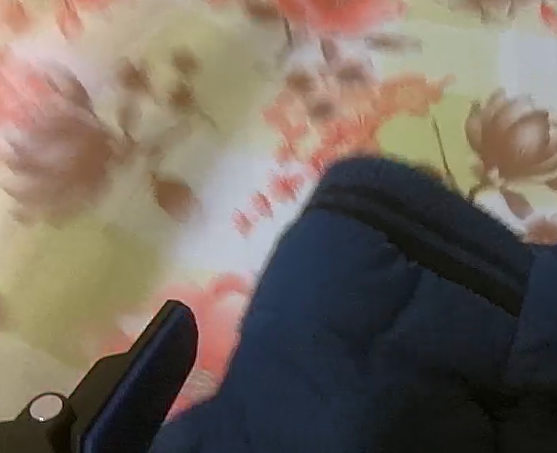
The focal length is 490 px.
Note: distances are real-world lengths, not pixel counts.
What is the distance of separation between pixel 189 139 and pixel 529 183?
141 millimetres

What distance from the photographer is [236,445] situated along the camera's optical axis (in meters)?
0.098

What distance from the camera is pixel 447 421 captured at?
3.54 inches

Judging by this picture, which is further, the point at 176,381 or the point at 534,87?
the point at 534,87

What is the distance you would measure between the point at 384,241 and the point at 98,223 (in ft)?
0.375

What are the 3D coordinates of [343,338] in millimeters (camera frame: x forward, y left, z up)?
(101, -13, -24)

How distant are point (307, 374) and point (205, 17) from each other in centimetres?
18.8

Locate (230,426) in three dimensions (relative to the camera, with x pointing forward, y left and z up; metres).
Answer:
(0.101, 0.012, -0.044)

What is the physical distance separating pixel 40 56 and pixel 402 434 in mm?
207

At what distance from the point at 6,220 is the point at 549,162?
21.8 centimetres

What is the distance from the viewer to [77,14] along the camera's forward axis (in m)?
0.209

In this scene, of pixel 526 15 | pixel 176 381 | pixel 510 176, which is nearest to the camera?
pixel 176 381

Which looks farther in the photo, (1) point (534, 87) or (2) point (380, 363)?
(1) point (534, 87)

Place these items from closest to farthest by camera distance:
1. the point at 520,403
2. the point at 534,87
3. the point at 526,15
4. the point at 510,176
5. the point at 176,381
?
the point at 520,403 → the point at 176,381 → the point at 510,176 → the point at 534,87 → the point at 526,15

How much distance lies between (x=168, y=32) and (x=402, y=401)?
0.194 meters

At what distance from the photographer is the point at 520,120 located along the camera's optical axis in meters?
0.192

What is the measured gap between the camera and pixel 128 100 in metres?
0.198

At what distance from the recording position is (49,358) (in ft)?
0.507

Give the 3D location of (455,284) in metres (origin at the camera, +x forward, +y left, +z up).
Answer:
(0.103, -0.039, -0.014)

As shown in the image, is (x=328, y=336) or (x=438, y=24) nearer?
(x=328, y=336)

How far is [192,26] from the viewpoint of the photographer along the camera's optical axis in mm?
222

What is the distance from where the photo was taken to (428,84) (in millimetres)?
214

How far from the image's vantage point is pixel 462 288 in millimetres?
103
